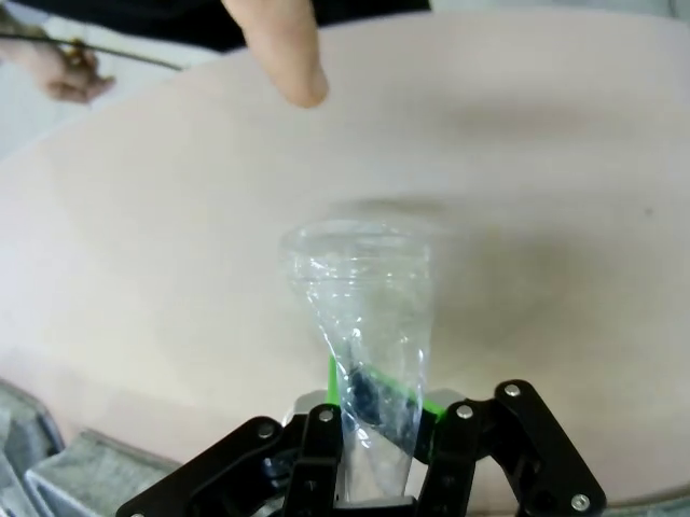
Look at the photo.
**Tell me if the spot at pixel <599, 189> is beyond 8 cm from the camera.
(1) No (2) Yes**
2

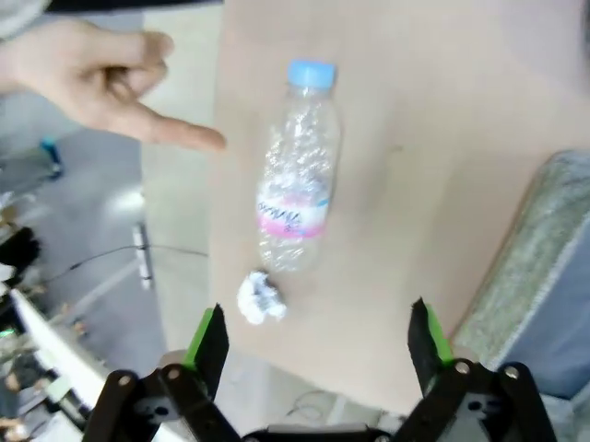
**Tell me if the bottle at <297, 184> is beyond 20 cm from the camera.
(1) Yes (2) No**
1

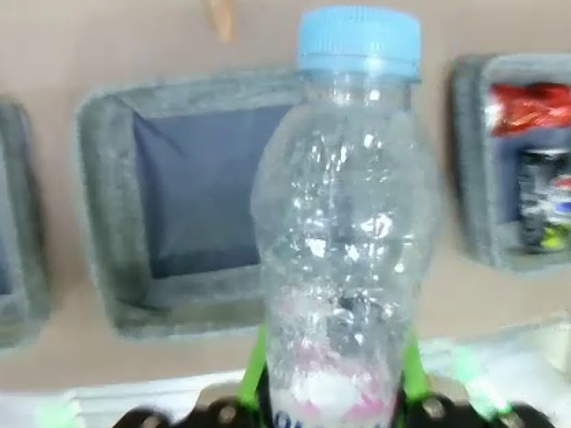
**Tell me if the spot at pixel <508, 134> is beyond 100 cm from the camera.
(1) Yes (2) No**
2

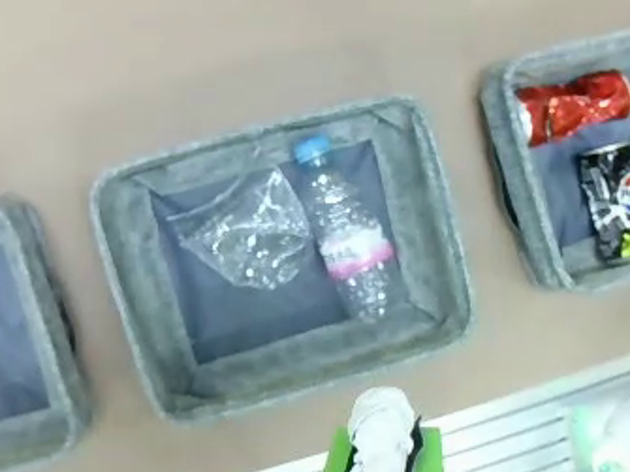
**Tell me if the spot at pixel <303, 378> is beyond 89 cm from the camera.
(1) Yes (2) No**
2

